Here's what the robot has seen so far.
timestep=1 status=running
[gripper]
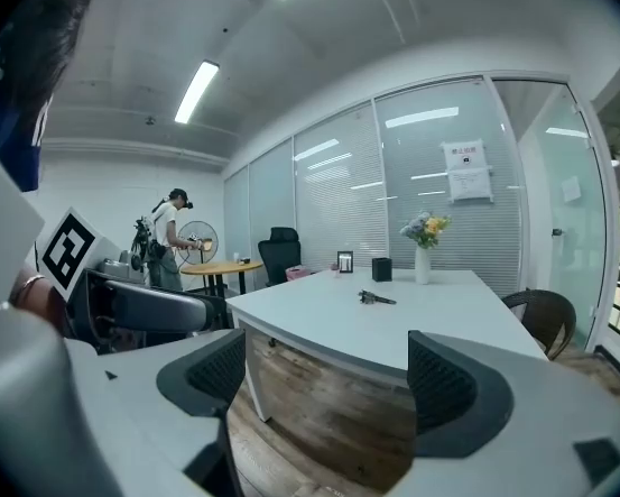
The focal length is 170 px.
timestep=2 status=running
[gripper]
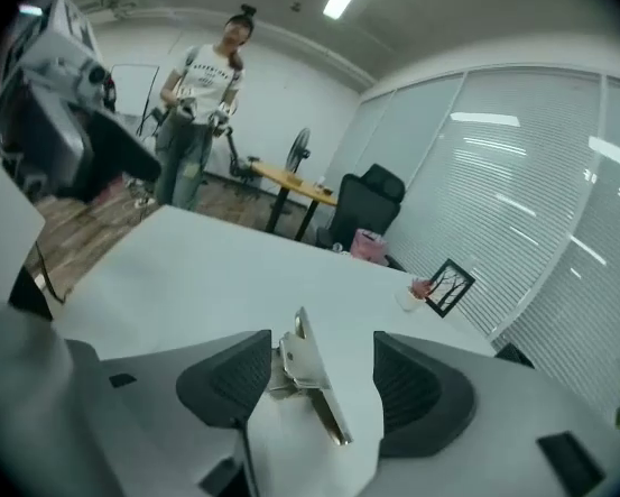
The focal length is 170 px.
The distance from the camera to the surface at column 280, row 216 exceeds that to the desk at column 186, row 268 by 2.53 m.
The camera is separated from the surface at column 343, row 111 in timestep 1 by 1.52 m.
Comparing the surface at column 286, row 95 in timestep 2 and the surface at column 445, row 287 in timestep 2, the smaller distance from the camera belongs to the surface at column 445, row 287 in timestep 2.
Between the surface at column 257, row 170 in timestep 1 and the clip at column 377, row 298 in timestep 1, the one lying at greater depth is the surface at column 257, row 170 in timestep 1.
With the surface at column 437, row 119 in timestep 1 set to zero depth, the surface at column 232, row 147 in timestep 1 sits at 2.09 m.
